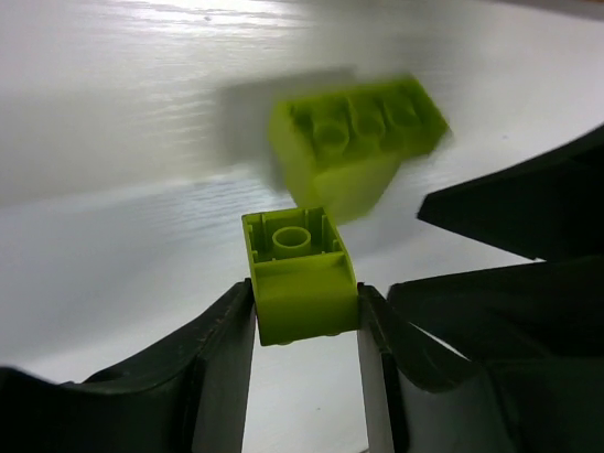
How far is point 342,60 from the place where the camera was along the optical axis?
0.194 m

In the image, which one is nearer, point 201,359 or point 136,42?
point 201,359

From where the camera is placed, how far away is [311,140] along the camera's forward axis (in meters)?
0.166

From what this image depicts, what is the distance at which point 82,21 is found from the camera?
146 millimetres

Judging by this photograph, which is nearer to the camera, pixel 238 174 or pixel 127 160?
pixel 127 160

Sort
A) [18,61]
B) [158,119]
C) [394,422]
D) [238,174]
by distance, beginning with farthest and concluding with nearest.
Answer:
[238,174] → [158,119] → [18,61] → [394,422]

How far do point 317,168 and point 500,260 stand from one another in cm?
22.2

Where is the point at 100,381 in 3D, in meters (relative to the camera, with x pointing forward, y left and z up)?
(0.069, 0.032, -0.024)

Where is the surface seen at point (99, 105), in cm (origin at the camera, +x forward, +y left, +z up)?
(15.9, 7.2, 4.3)

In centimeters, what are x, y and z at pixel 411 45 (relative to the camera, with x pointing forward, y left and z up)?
(20.7, -5.3, 8.7)

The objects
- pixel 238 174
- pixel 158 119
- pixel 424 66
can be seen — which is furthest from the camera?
pixel 424 66

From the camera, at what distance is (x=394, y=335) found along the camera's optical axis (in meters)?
0.095

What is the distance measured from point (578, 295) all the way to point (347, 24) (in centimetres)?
14.1

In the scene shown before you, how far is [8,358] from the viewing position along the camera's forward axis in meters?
0.182

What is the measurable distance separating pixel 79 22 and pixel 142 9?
0.021 meters

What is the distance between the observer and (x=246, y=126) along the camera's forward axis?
0.613 feet

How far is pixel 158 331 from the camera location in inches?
8.24

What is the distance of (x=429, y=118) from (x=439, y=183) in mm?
92

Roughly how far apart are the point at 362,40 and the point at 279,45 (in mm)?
41

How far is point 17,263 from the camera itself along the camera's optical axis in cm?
16.9

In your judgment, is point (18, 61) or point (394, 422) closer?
point (394, 422)

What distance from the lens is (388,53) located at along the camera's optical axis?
0.665 ft

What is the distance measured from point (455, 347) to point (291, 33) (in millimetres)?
141
